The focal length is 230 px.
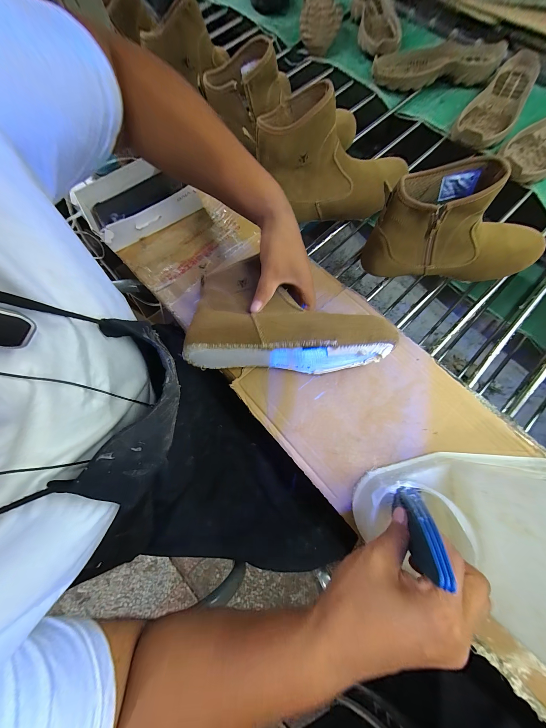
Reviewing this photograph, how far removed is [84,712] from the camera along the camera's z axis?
0.16 metres

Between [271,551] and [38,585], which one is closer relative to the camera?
[38,585]

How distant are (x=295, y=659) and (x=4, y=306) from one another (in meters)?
0.31

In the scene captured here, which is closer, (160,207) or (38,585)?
(38,585)

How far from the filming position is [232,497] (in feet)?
1.33

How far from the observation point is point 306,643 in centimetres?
16.3

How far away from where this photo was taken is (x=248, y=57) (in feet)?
1.22

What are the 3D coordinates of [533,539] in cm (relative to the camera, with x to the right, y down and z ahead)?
(19.5, 13.2, 17.3)

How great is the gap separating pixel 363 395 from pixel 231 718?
1.026 ft

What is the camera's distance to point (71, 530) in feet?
0.64

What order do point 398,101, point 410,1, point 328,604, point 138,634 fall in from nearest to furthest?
point 328,604 → point 138,634 → point 398,101 → point 410,1

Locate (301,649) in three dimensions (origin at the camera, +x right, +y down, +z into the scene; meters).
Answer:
(0.020, 0.201, 0.162)

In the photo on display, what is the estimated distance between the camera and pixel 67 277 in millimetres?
185

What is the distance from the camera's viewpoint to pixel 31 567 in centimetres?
16.5

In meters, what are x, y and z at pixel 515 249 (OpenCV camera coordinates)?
(0.371, -0.175, 0.354)

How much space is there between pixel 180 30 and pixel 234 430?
0.72 m

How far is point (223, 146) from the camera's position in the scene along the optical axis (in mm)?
230

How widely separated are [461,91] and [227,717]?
1.08 metres

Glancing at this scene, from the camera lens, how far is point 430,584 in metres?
0.16

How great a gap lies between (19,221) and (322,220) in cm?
44.1

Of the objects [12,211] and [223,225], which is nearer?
[12,211]

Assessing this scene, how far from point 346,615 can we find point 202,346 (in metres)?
0.27

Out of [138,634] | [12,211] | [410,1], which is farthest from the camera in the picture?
[410,1]
